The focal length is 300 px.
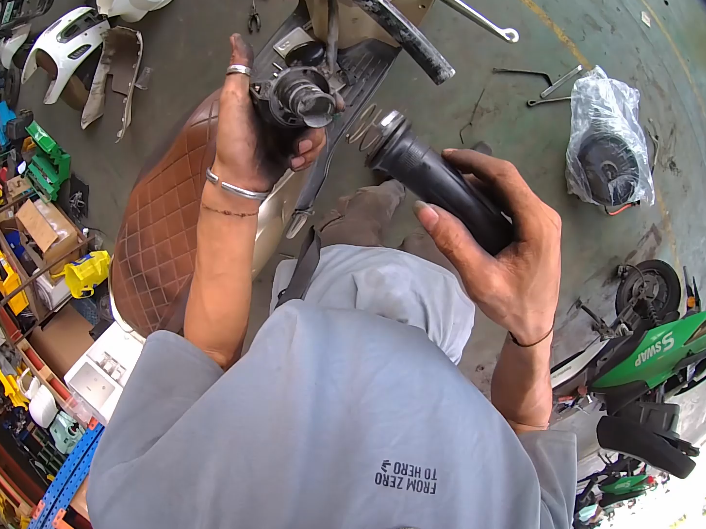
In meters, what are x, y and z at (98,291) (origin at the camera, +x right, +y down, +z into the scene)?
(-1.998, 0.207, 1.708)

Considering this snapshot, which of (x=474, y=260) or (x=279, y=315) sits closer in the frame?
(x=474, y=260)

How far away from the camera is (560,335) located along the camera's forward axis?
146.9 centimetres

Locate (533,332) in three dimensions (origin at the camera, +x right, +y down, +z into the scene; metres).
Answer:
(0.133, 0.049, 0.185)

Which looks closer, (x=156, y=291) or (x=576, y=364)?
(x=156, y=291)

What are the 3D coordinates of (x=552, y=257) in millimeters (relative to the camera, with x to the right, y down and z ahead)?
(123, -5, 154)

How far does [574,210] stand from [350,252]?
3.957ft

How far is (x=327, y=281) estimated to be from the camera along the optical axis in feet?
1.43

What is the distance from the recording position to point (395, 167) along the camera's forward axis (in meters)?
0.18

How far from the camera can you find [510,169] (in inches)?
6.12

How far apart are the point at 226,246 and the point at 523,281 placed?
0.25 m

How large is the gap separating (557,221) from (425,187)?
0.309 feet

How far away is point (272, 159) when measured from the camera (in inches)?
9.71

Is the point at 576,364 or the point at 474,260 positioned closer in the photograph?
the point at 474,260

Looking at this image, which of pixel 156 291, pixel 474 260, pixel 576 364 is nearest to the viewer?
pixel 474 260

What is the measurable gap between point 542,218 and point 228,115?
226mm

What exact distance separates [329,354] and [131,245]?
2.078 ft

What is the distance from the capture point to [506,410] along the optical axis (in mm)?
301

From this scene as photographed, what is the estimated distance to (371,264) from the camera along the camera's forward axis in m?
0.46

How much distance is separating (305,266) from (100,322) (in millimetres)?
2697

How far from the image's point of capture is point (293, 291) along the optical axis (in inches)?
17.09

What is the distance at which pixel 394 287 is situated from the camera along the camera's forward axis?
438mm

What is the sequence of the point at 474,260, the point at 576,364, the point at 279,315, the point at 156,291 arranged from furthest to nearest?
the point at 576,364 → the point at 156,291 → the point at 279,315 → the point at 474,260
